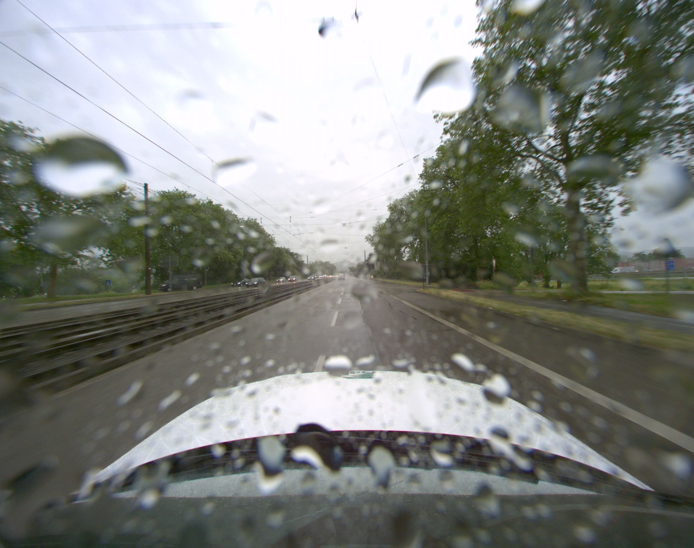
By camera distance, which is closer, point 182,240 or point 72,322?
point 72,322

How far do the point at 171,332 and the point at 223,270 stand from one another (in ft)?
198

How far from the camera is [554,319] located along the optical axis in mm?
7242

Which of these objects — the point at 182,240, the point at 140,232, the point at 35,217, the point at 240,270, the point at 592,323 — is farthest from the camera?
the point at 240,270

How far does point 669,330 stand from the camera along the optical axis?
5578 millimetres

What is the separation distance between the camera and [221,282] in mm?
59185

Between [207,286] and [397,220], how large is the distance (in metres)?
38.6

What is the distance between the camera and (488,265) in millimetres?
30691

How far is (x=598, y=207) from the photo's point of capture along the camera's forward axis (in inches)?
539

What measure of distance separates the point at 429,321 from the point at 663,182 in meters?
15.1

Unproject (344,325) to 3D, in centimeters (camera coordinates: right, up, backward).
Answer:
(-23, -155, -771)

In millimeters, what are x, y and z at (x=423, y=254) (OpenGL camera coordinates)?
(11386, 2821, -41410)

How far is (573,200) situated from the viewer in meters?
12.4

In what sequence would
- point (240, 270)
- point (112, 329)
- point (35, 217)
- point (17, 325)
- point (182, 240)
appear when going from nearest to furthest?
point (112, 329) → point (17, 325) → point (35, 217) → point (182, 240) → point (240, 270)

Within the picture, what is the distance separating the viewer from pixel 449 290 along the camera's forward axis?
19260mm

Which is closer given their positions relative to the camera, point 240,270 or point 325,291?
point 325,291

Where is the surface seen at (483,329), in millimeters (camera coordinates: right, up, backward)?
(3452, -1476, -6791)

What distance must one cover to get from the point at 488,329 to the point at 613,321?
3.15 m

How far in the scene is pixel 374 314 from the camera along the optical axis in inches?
383

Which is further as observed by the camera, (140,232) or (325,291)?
(140,232)

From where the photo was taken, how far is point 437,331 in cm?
676

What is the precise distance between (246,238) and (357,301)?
50286 millimetres

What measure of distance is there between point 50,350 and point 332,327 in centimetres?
623
